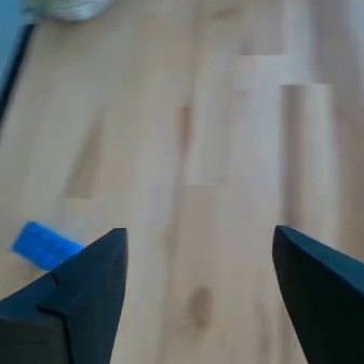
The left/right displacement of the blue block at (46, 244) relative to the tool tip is 12.4 cm left.
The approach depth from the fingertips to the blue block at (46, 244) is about 18.1 cm.
